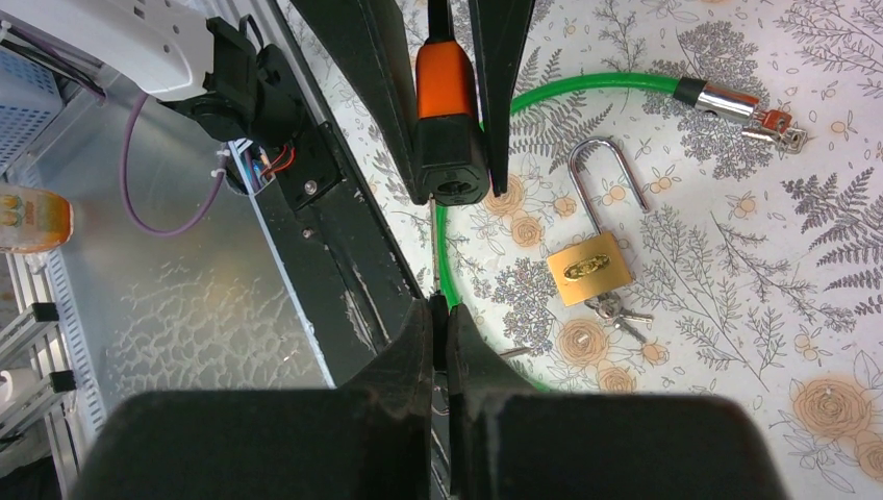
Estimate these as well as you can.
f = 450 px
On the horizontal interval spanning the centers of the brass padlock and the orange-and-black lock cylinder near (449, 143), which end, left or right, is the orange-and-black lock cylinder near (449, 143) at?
Left
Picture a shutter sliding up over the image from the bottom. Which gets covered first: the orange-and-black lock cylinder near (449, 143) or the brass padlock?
The brass padlock
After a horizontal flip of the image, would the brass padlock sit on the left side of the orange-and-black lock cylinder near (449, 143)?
Yes
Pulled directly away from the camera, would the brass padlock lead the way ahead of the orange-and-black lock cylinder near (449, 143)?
Yes
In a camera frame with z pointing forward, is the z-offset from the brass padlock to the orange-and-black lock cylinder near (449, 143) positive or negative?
Negative
